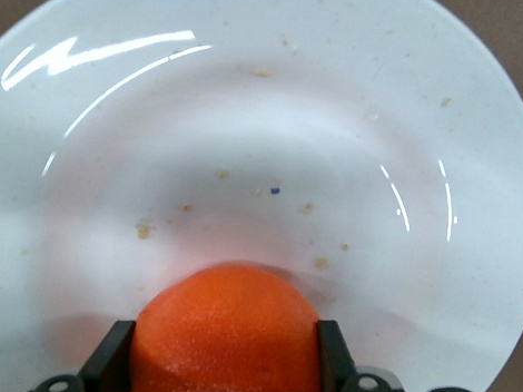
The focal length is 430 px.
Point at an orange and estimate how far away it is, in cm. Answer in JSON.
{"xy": [225, 366], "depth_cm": 12.9}
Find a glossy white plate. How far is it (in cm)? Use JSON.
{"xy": [269, 105], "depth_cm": 15.5}
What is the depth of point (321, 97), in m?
0.153
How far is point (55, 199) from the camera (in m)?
0.153
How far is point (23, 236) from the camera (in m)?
0.151
